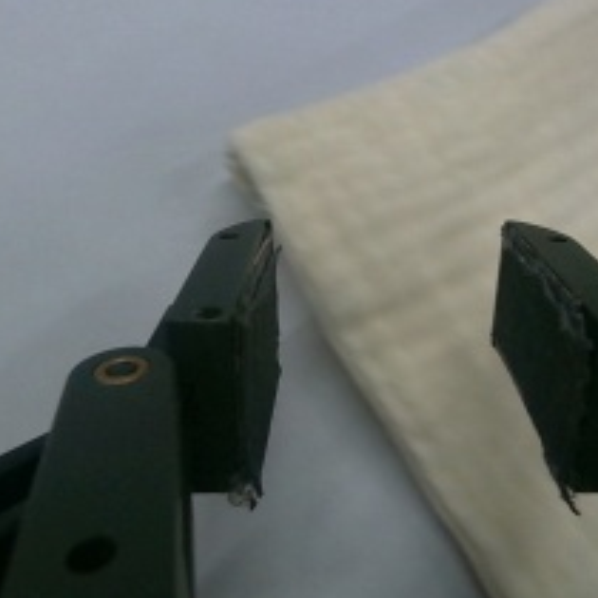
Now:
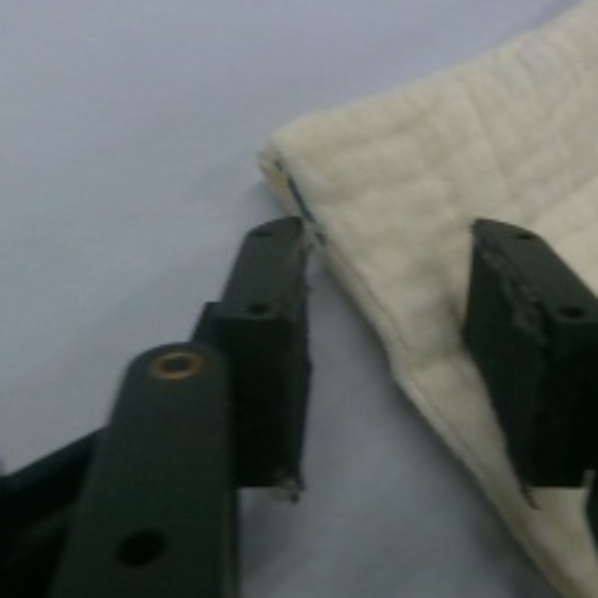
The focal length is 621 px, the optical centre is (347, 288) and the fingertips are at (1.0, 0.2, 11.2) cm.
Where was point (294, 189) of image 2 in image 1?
[249, 189]
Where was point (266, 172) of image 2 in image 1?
[233, 172]
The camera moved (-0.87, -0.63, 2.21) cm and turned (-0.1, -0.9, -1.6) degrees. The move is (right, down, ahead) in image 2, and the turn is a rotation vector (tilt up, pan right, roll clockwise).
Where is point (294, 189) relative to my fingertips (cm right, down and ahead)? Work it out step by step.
In image 1: (249, 189)
Lens distortion: small
Corrected for the turn = (249, 189) rotated by (0.1, 0.9, 1.6) degrees = (262, 186)
Disparity in x = 262 - 294 = -32 px
Pixels from centre = 262 - 347 = -85 px
Depth = (focal length * move right - pixels from centre * move ahead) / disparity = (621 * (-0.87) - (-85) * 2.21) / (-32) = (-540.27 - (-187.85)) / (-32) = -352.42 / (-32) = 11.0 cm
Right of the camera = (x - centre x) * depth / focal length = (294 - 347) * 11.0 / 621 = -0.9 cm
Down from the camera = (y - centre y) * depth / focal length = (189 - 288) * 11.0 / 621 = -1.8 cm
From the fingertips = (right, down, depth) - fingertips = (-0.9, -1.8, 11.0) - (1.0, 0.2, 11.2) = (-1.9, -2.0, -0.2) cm
Is that point where the fingertips would close? no
